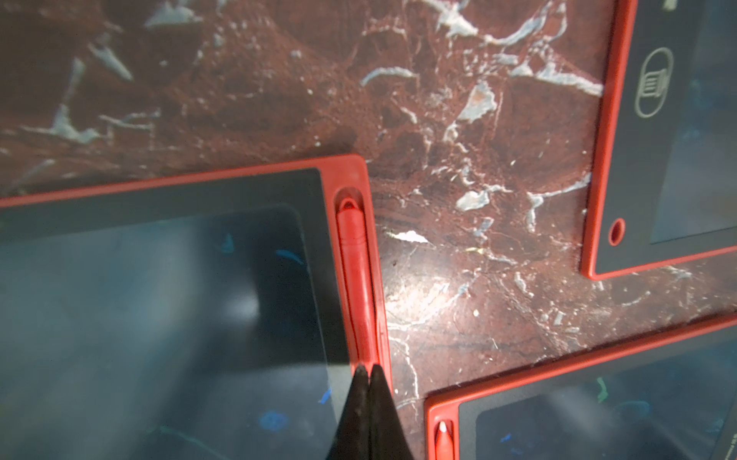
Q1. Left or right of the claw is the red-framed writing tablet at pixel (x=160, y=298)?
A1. From what I can see, left.

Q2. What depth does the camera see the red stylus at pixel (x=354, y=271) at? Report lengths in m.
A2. 0.091 meters.

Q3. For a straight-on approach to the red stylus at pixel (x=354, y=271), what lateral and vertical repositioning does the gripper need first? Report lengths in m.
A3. 0.005 meters left and 0.034 meters up to line up with the red stylus at pixel (x=354, y=271).

